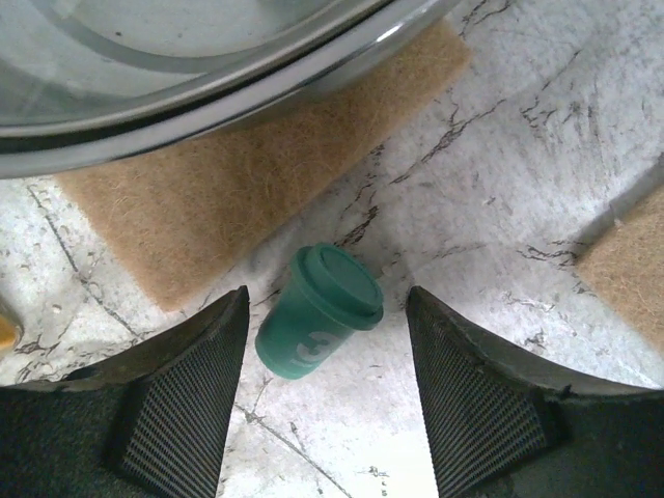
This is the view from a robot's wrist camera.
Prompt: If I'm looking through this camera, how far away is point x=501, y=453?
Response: 70 millimeters

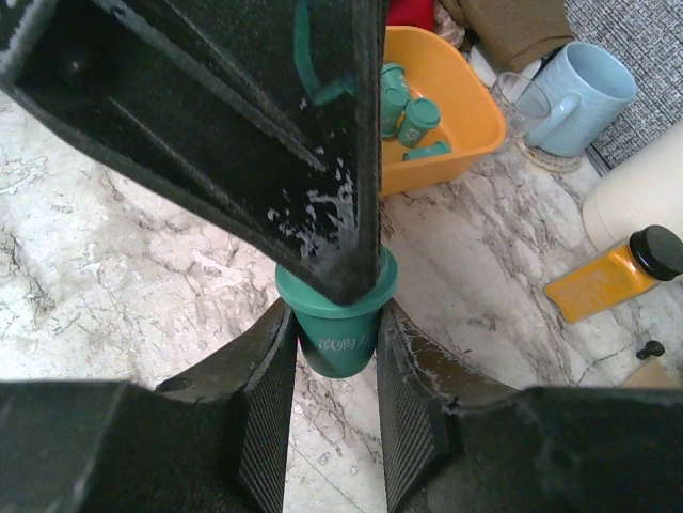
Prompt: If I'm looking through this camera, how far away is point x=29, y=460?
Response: 31 millimeters

